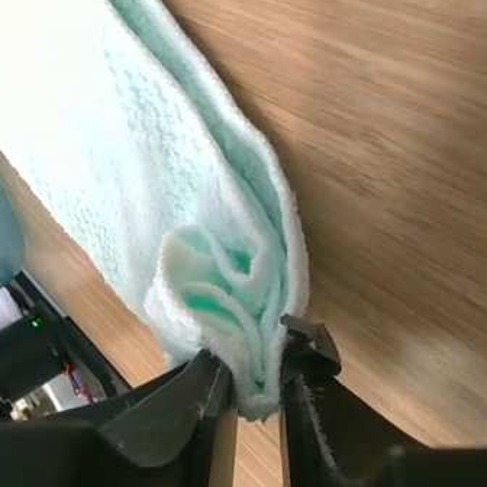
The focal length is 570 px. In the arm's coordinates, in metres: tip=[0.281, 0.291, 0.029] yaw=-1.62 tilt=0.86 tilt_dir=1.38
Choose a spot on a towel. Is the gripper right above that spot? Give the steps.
Towel: pixel (42, 23)
Spot straight below the gripper: (307, 304)
Offset right in the image ≈ -0.107 m
Offset up in the image ≈ 0.050 m
Image right, in the arm's axes = (cos(yaw), sin(yaw)) = (cos(-1.62), sin(-1.62)) = (-0.049, -0.999)
Image up, in the arm's axes = (-sin(yaw), cos(yaw)) = (0.999, -0.049)
Move = offset right · image right + offset up · image up = -0.107 · (-0.049, -0.999) + 0.050 · (0.999, -0.049) = (0.055, 0.104) m
Target = tip + move = (0.281, 0.291) + (0.055, 0.104) = (0.336, 0.395) m
Length of the move = √(0.055² + 0.104²) = 0.118 m
Lined up (within 0.02 m)? 0.118 ≥ 0.02, so no
